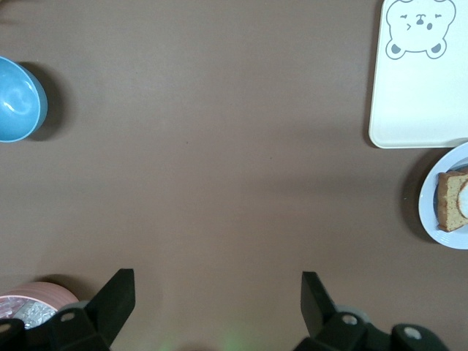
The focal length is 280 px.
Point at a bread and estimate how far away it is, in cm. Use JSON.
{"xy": [452, 180], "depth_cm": 49.4}
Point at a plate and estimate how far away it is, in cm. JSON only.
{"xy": [455, 159], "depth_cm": 50.2}
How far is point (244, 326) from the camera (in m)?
0.620
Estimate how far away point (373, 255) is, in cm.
58.1
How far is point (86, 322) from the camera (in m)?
0.106
